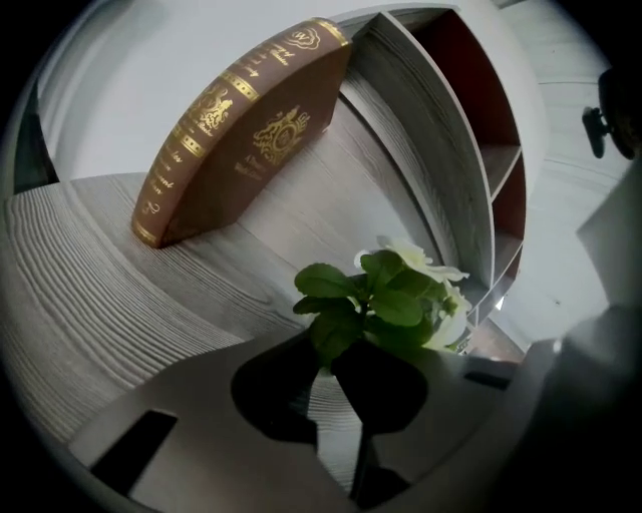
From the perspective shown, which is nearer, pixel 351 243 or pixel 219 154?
pixel 219 154

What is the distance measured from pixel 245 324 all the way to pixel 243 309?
0.016 m

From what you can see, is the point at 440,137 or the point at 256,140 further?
the point at 440,137

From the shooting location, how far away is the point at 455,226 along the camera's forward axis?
287mm

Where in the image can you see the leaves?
[386, 300]

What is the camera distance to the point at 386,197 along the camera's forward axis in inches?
10.55

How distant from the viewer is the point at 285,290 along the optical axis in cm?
21.5

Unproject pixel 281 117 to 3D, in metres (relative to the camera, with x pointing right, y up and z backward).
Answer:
(-0.033, 0.115, -0.097)

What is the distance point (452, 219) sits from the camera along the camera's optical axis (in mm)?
279

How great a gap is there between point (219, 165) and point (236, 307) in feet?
0.397

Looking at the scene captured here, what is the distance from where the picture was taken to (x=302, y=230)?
0.269 meters

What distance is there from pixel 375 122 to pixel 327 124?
8.6cm

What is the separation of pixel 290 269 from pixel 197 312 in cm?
19.3

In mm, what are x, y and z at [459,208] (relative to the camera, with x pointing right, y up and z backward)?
(278, 95, -235)

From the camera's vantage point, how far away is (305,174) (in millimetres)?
227

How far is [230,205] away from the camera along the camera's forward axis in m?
0.165

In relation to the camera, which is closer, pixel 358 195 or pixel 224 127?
pixel 224 127

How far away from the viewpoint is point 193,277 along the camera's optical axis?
108mm
